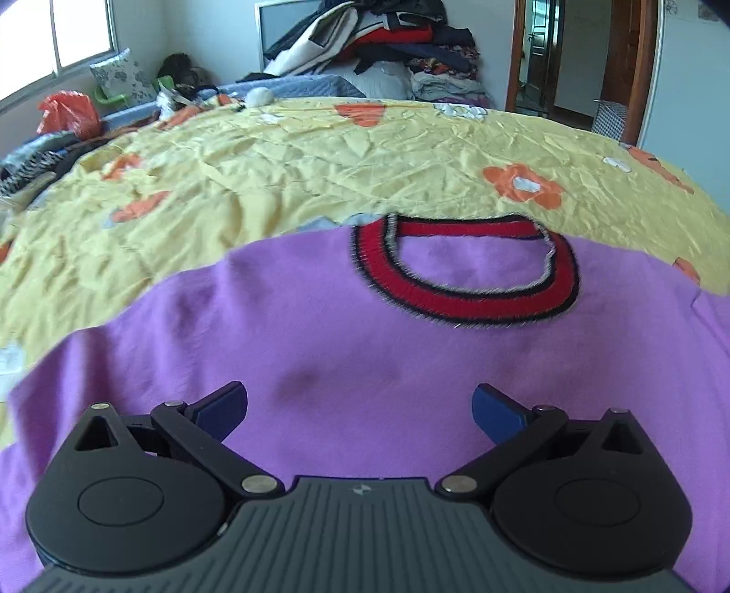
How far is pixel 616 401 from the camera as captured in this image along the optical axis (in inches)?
5.82

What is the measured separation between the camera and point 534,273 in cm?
22.3

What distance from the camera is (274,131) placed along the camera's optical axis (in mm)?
456

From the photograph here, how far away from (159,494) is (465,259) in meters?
0.227

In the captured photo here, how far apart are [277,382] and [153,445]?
0.093 meters

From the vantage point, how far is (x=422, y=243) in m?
0.244

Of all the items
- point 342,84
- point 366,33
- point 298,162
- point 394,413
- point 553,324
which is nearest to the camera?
point 394,413

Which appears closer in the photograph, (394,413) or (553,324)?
(394,413)

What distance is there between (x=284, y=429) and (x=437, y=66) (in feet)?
6.548

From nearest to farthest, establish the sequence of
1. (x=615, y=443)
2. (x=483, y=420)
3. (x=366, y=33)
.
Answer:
1. (x=615, y=443)
2. (x=483, y=420)
3. (x=366, y=33)

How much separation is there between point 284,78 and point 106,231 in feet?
2.540

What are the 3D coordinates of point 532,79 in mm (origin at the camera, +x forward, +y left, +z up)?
(3105, -2114, 2790)

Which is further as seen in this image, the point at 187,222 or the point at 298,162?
the point at 298,162

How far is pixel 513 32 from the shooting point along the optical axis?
1526mm

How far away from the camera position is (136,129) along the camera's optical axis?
2.220 feet

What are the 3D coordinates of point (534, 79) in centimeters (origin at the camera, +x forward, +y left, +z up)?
(308.4, -211.9, 276.9)

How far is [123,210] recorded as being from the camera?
31.5 centimetres

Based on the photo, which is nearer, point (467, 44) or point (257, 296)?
point (257, 296)

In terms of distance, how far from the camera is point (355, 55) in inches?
58.75

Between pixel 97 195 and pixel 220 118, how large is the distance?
0.310 meters

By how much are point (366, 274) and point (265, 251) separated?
77mm

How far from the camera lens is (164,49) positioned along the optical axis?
184.7cm

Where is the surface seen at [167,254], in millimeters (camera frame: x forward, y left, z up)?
(253, 164, 43)
